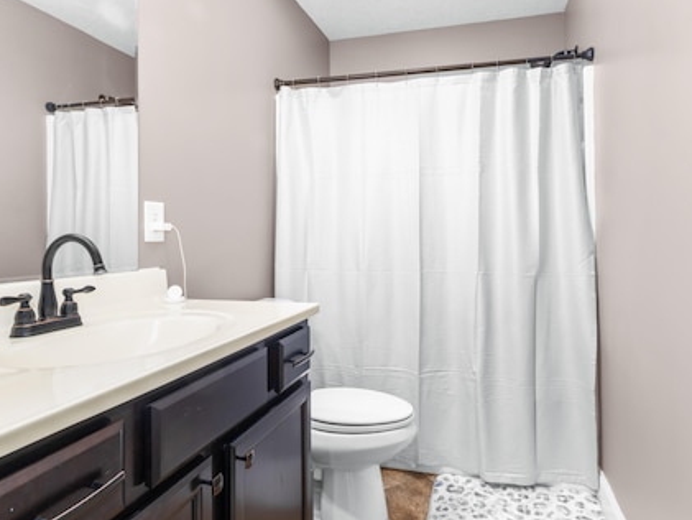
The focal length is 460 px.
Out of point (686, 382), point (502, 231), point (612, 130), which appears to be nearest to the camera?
point (686, 382)

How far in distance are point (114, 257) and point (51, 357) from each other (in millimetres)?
498

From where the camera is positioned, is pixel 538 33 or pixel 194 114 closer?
pixel 194 114

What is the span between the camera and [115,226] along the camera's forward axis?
141cm

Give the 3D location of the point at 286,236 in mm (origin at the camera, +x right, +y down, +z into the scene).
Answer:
(-282, -117, 2266)

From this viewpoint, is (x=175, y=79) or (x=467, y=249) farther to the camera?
(x=467, y=249)

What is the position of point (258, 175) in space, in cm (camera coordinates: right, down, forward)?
(-40, -39, 217)

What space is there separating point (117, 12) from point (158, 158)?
17.0 inches

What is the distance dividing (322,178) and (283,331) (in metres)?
1.21

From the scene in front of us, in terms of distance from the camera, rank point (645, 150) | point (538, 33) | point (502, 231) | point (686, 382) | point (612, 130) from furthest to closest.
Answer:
point (538, 33) > point (502, 231) > point (612, 130) > point (645, 150) > point (686, 382)

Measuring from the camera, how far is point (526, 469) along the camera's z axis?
6.43ft

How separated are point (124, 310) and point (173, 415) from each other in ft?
2.33

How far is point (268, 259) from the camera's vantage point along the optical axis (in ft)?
7.52

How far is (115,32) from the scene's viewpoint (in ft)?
4.54

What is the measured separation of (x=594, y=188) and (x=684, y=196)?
90 centimetres

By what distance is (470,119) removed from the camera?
2021 mm

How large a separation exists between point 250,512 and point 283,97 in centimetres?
182

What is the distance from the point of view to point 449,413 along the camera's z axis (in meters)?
2.10

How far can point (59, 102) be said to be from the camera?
1219 millimetres

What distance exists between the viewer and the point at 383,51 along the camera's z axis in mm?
2825

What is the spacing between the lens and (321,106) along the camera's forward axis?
2.22m

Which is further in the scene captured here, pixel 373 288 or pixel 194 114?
pixel 373 288

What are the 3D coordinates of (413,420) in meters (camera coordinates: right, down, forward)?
(0.26, 0.60, 1.73)
